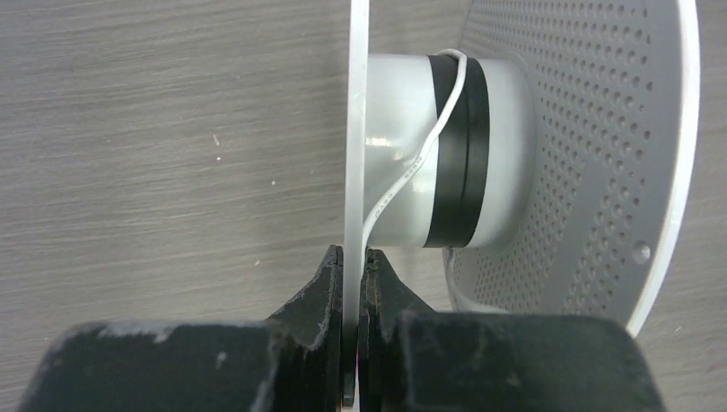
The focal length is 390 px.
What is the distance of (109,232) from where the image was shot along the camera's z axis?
34.7 cm

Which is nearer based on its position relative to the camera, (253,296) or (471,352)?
(471,352)

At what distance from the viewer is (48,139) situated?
1.168 ft

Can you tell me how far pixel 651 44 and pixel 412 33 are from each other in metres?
0.306

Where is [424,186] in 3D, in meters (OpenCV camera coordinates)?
(0.022, -0.007, 0.142)

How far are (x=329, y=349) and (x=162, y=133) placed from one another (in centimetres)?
34.8

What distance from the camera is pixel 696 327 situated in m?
0.343

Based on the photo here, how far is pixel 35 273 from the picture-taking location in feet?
1.124

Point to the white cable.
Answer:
(424, 153)

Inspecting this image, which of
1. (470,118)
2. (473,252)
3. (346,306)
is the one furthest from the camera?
(473,252)

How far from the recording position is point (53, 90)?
361 millimetres

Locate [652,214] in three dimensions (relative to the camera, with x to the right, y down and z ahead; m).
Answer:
(0.071, 0.002, 0.094)

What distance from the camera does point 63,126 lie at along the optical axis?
0.357 metres

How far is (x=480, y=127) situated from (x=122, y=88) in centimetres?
35.8

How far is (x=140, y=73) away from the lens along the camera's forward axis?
364mm

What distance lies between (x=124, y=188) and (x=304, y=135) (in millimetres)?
171

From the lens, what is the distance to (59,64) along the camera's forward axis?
0.364m

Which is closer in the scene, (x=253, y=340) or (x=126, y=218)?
(x=253, y=340)
